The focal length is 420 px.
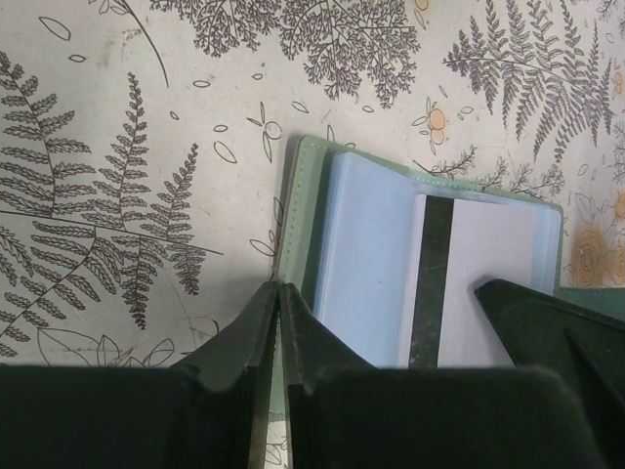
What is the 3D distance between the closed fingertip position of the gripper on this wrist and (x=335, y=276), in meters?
0.024

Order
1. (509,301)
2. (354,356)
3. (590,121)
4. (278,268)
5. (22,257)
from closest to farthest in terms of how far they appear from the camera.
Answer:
1. (354,356)
2. (22,257)
3. (278,268)
4. (509,301)
5. (590,121)

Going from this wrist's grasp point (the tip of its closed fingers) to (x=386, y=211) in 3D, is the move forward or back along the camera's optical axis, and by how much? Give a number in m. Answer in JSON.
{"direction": "forward", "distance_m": 0.023}

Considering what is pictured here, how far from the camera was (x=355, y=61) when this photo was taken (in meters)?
0.171

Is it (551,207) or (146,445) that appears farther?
(551,207)

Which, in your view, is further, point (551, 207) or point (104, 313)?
point (551, 207)

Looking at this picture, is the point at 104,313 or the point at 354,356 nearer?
the point at 354,356

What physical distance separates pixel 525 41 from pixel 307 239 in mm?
175

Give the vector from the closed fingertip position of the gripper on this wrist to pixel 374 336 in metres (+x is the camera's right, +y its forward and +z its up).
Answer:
(0.037, 0.021, -0.021)

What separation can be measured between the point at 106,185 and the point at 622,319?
8.11 inches

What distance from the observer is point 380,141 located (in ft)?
0.587

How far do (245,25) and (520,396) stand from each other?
146 millimetres

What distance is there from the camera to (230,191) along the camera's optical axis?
0.143m

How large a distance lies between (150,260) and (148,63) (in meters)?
0.062

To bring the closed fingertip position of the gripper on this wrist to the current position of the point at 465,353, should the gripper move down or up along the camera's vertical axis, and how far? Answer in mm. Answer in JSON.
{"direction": "down", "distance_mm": 32}

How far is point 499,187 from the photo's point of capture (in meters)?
0.223

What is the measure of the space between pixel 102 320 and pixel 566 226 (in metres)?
0.255

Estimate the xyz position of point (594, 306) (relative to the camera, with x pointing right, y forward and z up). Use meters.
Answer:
(0.124, 0.192, -0.032)

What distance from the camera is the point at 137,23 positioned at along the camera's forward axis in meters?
0.126

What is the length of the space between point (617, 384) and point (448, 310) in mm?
66

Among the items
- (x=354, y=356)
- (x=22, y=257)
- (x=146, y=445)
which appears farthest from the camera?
(x=22, y=257)

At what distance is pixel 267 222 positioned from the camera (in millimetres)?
151

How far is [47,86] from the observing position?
0.370 feet

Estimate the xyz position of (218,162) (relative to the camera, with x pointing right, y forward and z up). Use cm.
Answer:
(-3.2, 14.1, 2.4)

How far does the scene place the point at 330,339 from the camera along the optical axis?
0.094 meters

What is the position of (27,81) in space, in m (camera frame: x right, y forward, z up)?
(-0.079, 0.110, 0.042)

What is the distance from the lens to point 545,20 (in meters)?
0.243
